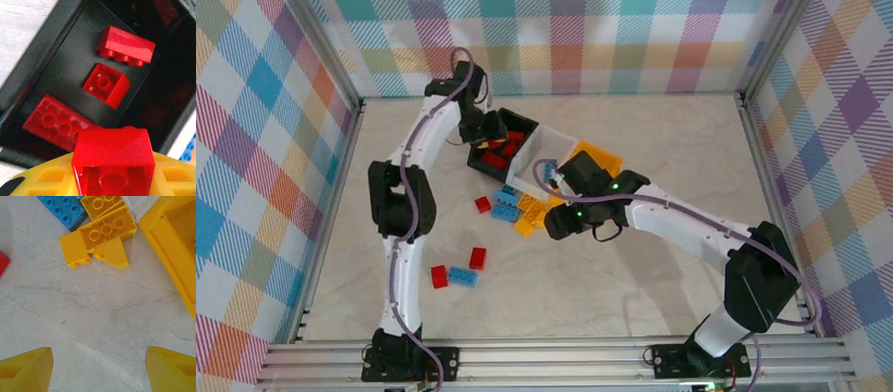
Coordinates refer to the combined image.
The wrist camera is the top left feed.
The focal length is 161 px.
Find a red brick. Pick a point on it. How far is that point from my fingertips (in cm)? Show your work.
Where the fingertips would meet: pixel (113, 159), depth ≈ 9.3 cm
Red brick: pixel (113, 151), depth ≈ 6.5 cm
Ahead = object depth - fingertip depth = 6.5 - 9.3 = -2.8 cm
Right of the fingertips ≈ 0.0 cm
Down from the fingertips ≈ -1.4 cm
Total distance = sqrt(ahead^2 + right^2 + down^2) = sqrt((-2.8)^2 + 0.0^2 + (-1.4)^2) = 3.1 cm
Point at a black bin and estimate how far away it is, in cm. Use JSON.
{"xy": [72, 53], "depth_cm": 16.0}
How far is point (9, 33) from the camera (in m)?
0.140
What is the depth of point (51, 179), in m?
0.071
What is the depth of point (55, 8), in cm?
8.0
